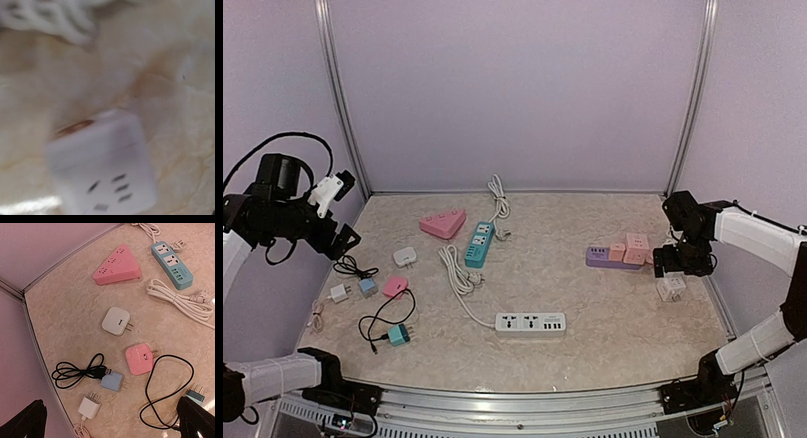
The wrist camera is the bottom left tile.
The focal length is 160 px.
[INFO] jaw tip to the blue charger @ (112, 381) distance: 24.9 centimetres
